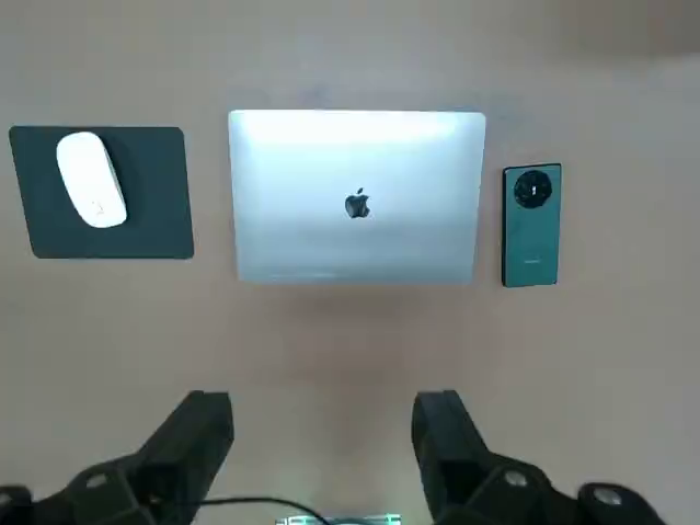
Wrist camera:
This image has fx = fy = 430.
Compute the depth of the spot at pixel [274, 42] in camera coordinates. Use cm. Return JSON.
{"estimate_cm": 49.0}
From where this photo was taken, how far away is the phone at pixel [534, 248]? Use cm. Return JSON.
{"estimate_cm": 55.0}
Compute the depth of the mouse at pixel [94, 182] in camera coordinates. Use cm. Return JSON.
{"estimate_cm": 50.4}
